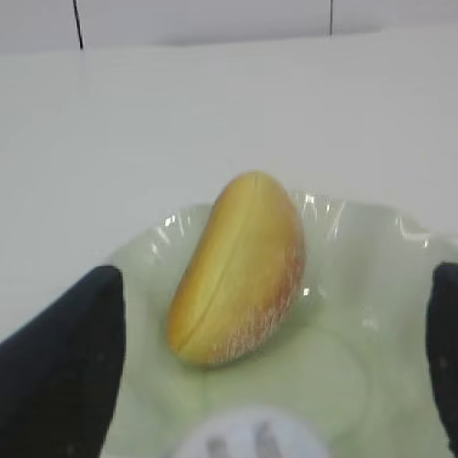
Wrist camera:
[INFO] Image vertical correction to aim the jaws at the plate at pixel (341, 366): Down
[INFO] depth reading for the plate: 33.0 cm
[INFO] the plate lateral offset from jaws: Right: 3.9 cm
